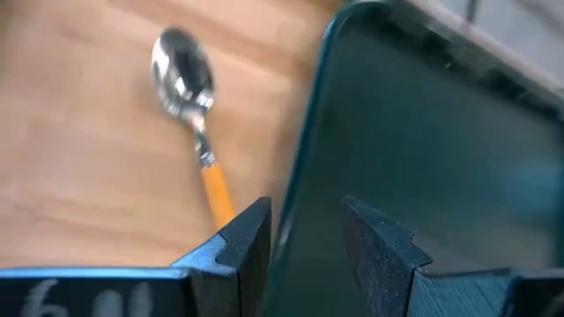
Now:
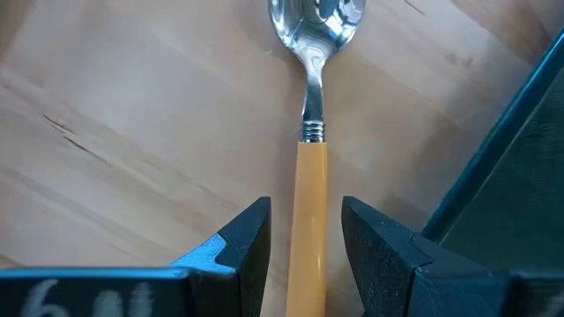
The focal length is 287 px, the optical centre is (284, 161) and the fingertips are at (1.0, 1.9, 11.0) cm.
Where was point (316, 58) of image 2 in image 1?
[196, 118]
